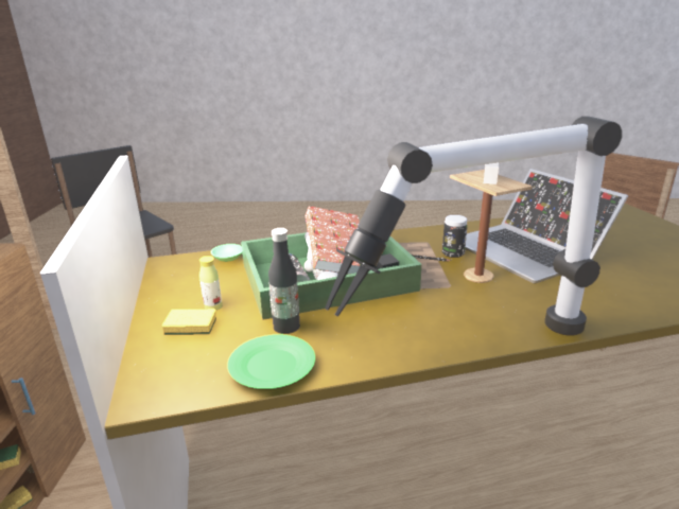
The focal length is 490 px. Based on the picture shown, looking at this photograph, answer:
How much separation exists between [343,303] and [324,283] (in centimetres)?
24.6

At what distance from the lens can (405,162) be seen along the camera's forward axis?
2.799 feet

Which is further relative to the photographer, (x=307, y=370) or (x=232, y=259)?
(x=232, y=259)

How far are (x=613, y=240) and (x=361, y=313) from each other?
0.885m

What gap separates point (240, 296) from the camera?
1225 mm

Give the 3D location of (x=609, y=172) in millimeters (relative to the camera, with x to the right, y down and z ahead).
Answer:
(1359, -414, 2462)

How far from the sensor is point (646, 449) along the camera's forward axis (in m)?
1.816

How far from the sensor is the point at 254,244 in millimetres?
1353

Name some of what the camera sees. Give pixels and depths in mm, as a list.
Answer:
- sponge (189, 322): 1069 mm
- bowl (227, 252): 1450 mm
- jar (454, 235): 1371 mm
- plate (271, 361): 977 mm

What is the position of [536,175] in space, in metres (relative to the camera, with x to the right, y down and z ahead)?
(0.622, -0.250, 1.547)

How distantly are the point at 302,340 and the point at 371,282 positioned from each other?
24.7 centimetres

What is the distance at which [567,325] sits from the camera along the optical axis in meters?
1.032

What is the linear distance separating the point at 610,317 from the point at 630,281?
217 mm

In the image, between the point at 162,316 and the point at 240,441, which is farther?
the point at 240,441

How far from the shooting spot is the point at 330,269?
3.867 feet

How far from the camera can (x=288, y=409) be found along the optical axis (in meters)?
2.037

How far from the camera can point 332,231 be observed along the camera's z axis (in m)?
1.244

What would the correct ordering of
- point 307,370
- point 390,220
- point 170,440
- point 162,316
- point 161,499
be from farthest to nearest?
1. point 170,440
2. point 161,499
3. point 162,316
4. point 307,370
5. point 390,220
